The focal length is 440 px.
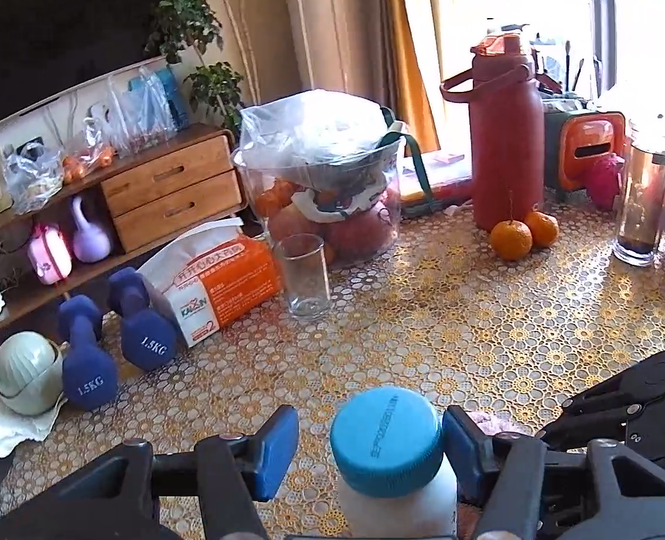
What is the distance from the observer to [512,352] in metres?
0.383

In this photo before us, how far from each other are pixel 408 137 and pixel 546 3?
2053 mm

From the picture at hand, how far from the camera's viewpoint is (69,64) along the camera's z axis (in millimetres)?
1383

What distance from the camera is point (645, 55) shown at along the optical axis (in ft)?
6.554

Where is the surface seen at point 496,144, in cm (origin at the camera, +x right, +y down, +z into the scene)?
(20.5, -16.3, 51.6)

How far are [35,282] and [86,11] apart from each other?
1.110m

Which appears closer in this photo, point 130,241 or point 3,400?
point 3,400

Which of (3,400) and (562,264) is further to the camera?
(562,264)

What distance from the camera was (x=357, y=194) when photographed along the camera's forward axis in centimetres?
54.0

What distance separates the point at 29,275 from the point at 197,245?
1.608m

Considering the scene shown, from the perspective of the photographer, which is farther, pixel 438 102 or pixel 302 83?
pixel 302 83

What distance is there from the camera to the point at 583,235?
548 millimetres

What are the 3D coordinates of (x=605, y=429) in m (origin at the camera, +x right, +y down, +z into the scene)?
(0.151, 0.086, 0.198)

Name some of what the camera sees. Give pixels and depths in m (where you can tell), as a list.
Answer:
- blue cap (388,441): 0.125 m
- empty glass (309,277)
- orange tissue box (224,283): 0.470 m
- pink cloth (487,420)
- bagged fruit bowl (329,183): 0.511 m
- red flask (505,142): 0.509 m

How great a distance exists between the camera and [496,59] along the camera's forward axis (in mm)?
466

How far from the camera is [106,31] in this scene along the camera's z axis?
1396 millimetres

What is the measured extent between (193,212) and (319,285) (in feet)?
4.283

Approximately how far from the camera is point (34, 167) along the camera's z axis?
4.001ft
